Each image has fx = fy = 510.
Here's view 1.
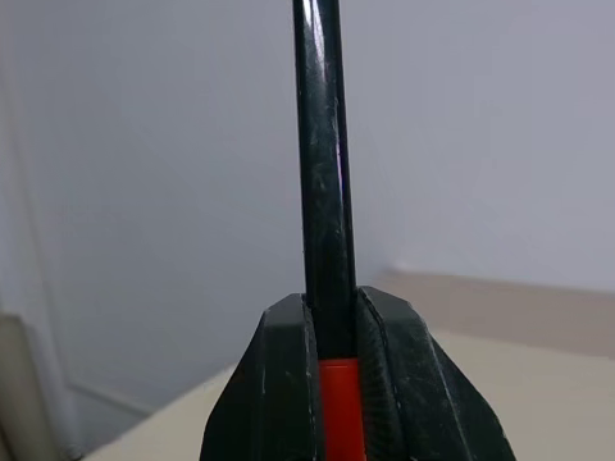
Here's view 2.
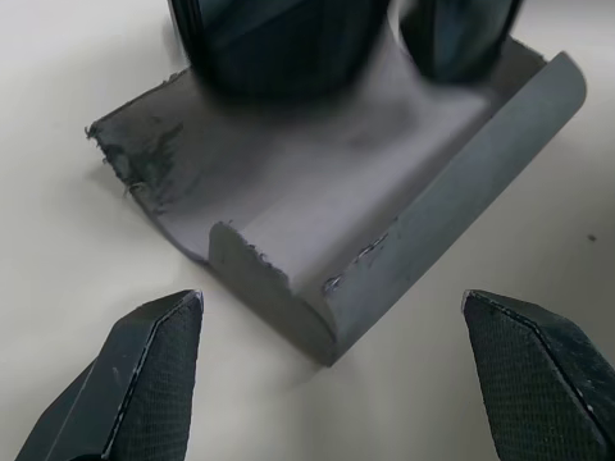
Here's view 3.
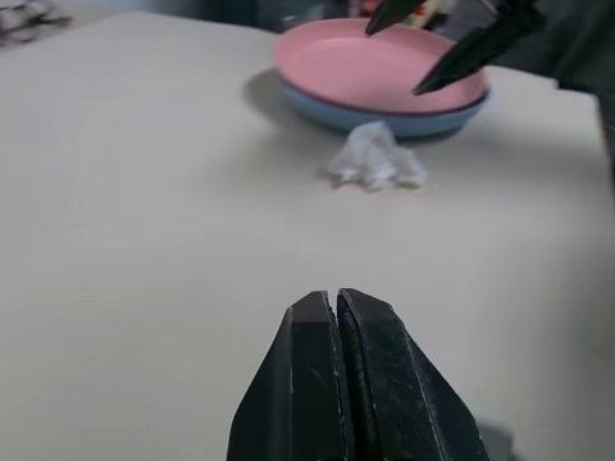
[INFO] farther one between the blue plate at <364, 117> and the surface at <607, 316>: The blue plate at <364, 117>.
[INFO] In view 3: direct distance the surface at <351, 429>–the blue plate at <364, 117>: 33 cm.
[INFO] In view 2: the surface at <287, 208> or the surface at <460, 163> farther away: The surface at <287, 208>.
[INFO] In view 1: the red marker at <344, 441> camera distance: 8 cm.
